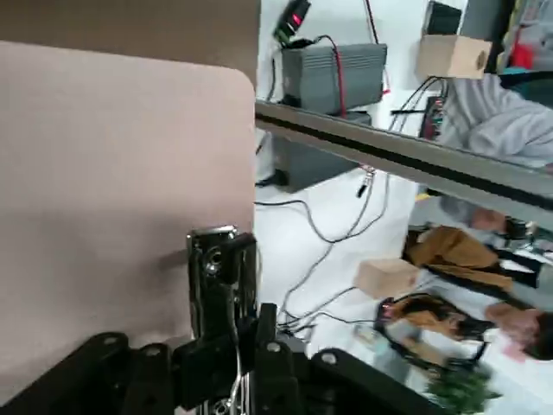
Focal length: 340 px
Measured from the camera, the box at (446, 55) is 83.1 centimeters away.
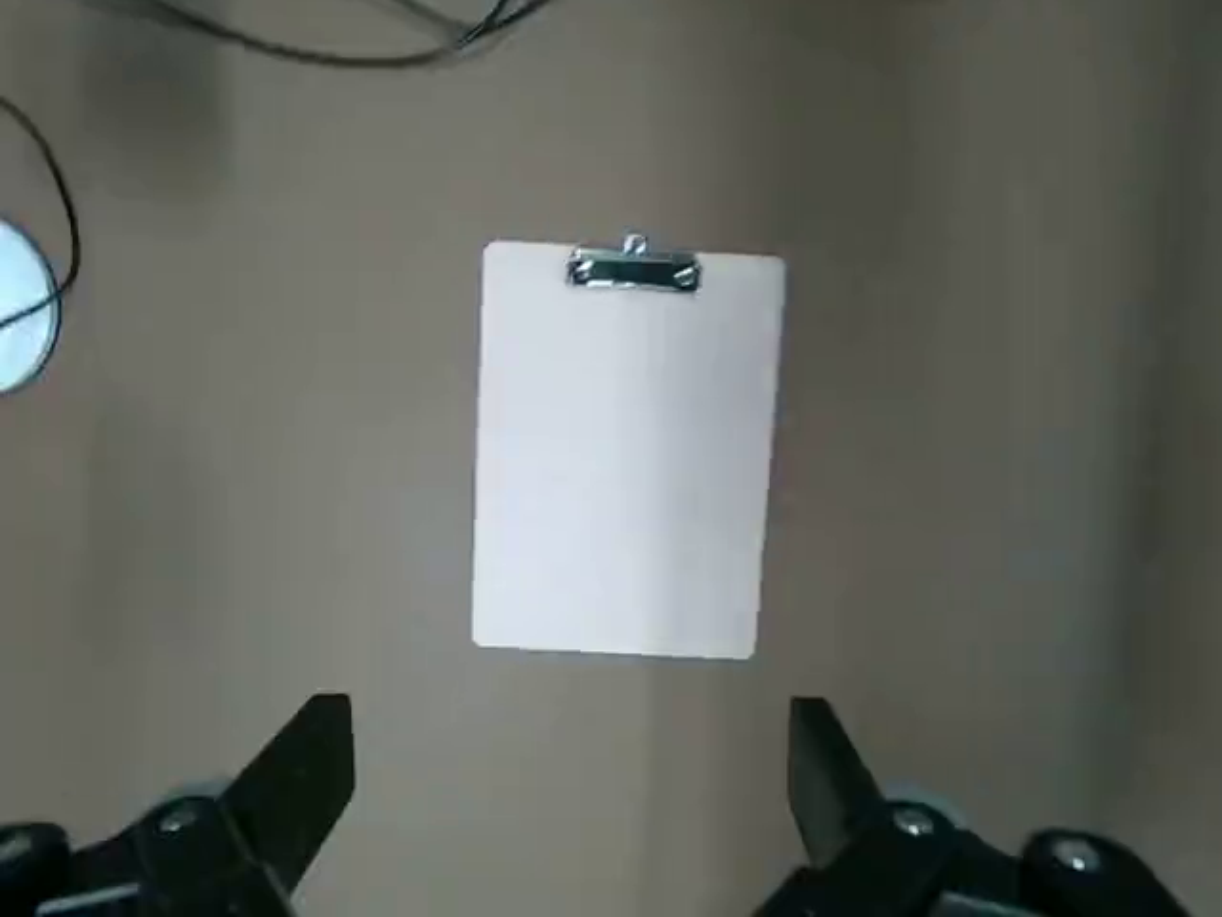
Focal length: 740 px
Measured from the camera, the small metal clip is 54.4 centimeters away.
